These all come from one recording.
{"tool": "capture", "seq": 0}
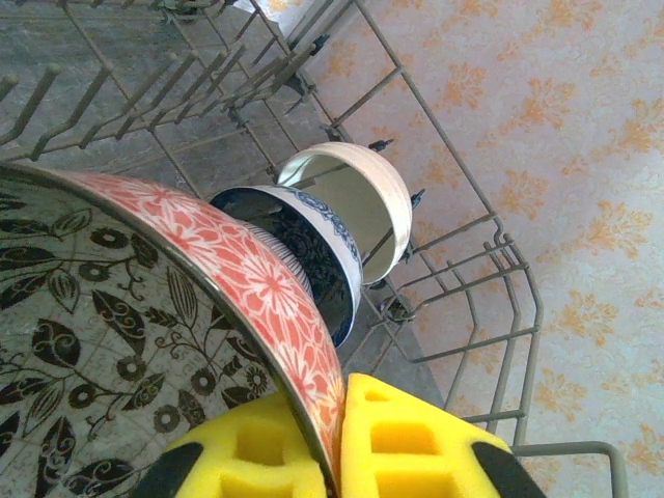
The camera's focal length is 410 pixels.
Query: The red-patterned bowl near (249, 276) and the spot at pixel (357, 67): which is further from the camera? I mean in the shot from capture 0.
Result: spot at pixel (357, 67)
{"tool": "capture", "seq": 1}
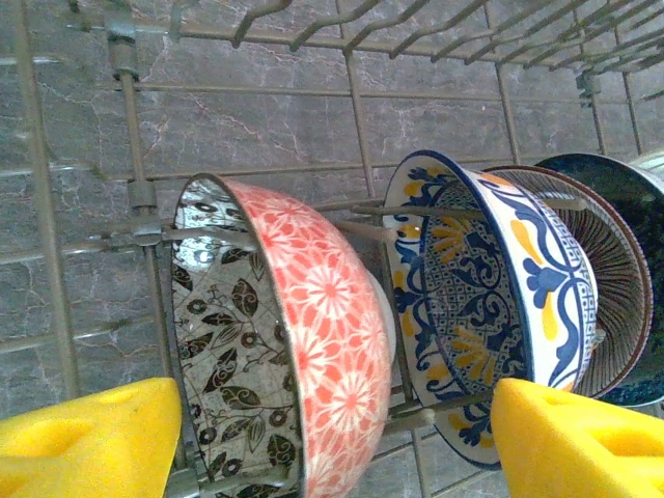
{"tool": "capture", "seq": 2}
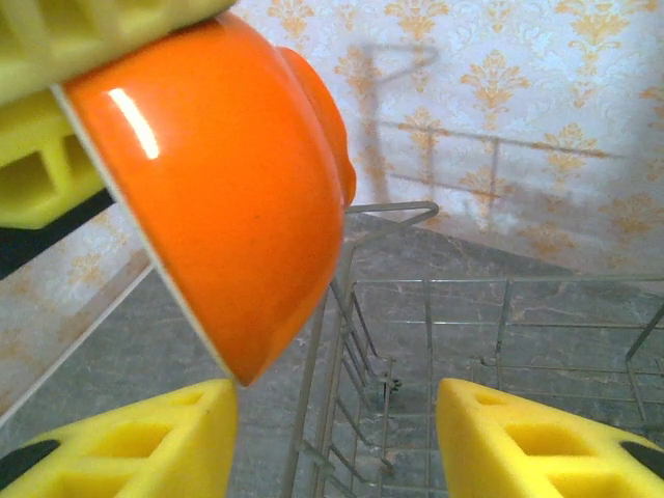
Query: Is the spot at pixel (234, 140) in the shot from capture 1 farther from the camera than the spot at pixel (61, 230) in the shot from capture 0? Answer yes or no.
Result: Yes
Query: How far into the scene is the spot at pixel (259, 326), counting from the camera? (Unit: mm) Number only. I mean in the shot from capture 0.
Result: 65
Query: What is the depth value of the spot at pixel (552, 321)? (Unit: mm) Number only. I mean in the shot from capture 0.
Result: 434
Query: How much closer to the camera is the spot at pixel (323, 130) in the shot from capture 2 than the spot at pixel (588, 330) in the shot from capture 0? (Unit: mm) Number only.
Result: 314
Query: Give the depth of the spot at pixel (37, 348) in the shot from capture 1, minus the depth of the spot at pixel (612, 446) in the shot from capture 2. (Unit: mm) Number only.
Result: 110
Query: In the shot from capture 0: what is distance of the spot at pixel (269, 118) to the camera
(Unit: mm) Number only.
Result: 451
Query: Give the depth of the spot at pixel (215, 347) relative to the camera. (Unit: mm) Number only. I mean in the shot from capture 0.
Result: 122
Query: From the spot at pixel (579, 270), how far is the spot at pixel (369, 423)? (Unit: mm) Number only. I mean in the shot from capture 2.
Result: 297
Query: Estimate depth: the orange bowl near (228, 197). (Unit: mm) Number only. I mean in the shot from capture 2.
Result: 73
